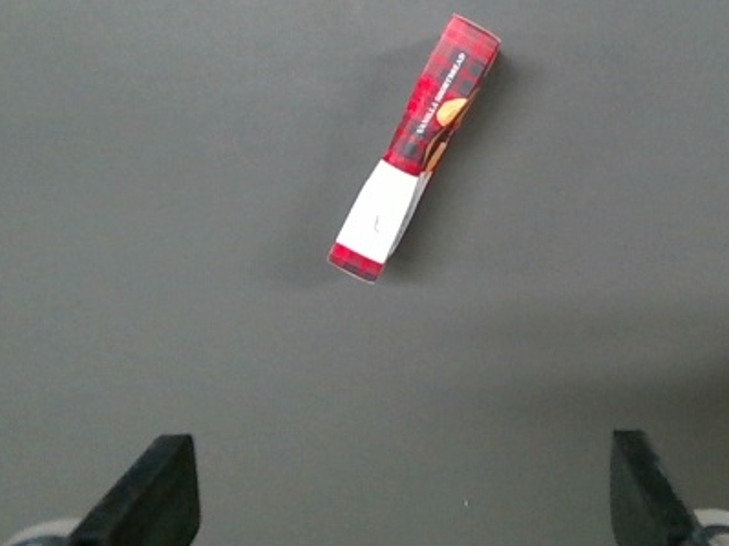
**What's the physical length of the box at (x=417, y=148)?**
around 208 mm

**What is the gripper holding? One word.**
Nothing

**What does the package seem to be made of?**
It seems to be made of thin cardboard.

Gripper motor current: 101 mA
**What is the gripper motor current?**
The gripper motor current is 101 mA.

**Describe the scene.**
A slim red plaid package with a white section lies at an angle on a plain grey surface. Two dark gripper fingers show at the bottom corners of the view, and soft shadows fall across the surface.

